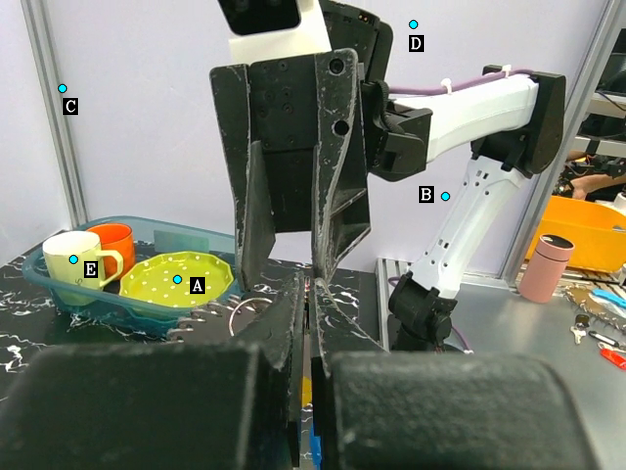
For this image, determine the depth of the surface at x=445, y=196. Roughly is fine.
32in

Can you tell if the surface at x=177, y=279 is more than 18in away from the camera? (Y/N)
Y

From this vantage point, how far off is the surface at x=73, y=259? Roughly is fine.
24in

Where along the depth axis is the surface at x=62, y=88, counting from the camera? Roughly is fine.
31in

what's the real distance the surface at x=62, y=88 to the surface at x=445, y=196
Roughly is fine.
33in

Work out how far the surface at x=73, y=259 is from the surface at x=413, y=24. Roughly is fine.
28in

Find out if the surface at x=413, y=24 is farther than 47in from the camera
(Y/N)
N

